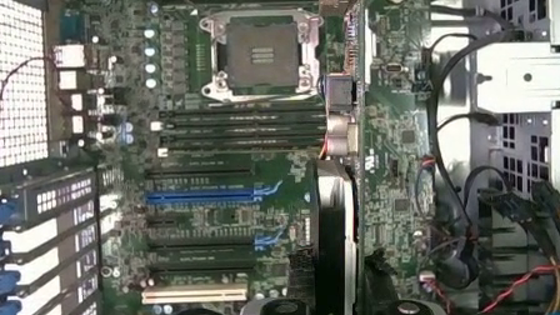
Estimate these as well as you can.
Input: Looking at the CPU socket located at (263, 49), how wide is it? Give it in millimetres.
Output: about 86 millimetres
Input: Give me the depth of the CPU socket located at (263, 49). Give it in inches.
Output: about 16 inches
